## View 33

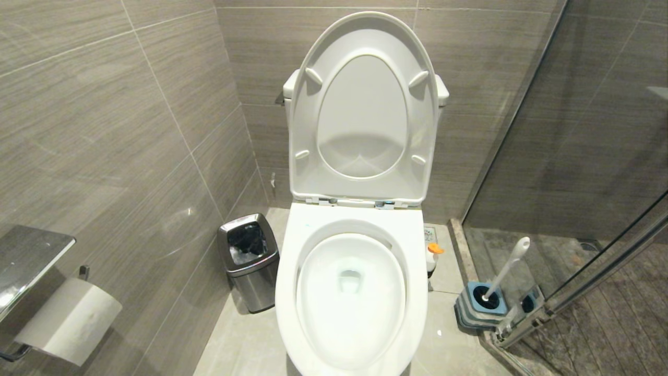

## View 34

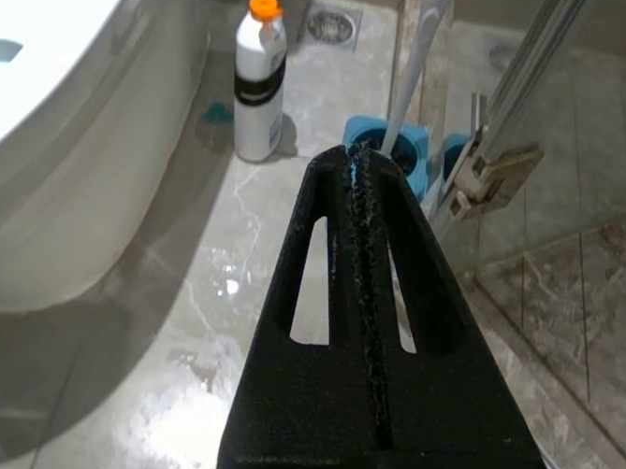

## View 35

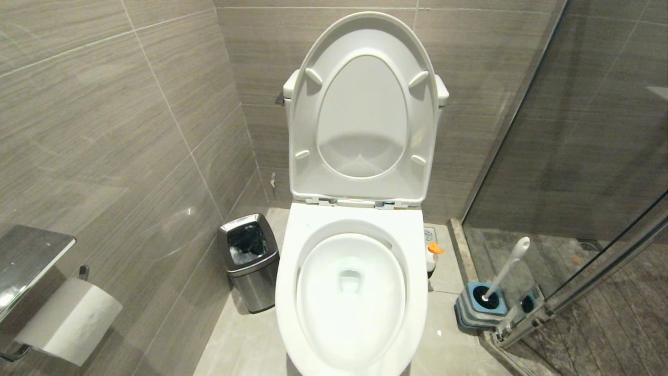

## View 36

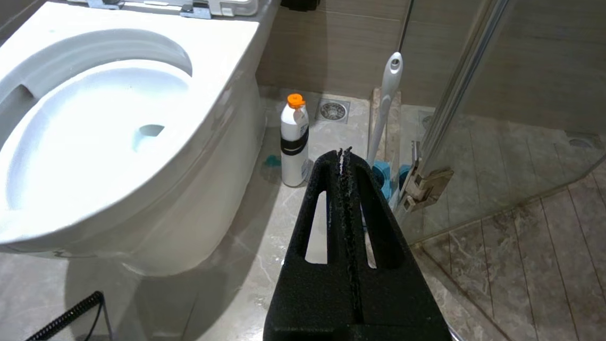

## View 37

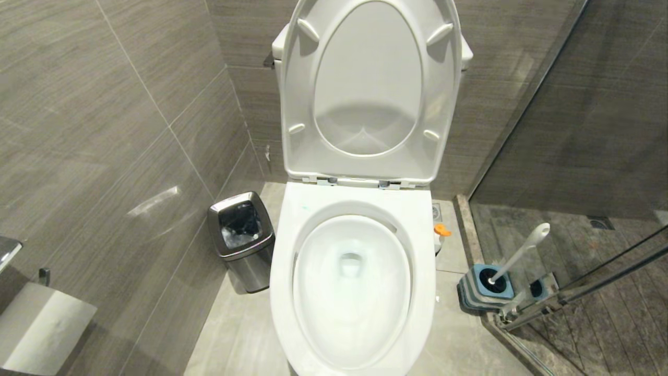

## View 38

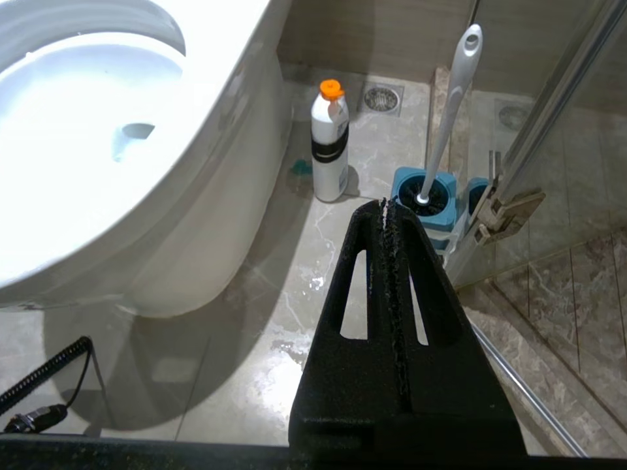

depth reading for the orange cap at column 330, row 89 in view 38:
63.2 cm
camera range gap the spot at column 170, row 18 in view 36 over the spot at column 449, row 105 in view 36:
22.8 cm
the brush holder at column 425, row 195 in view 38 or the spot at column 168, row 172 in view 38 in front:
the spot at column 168, row 172 in view 38
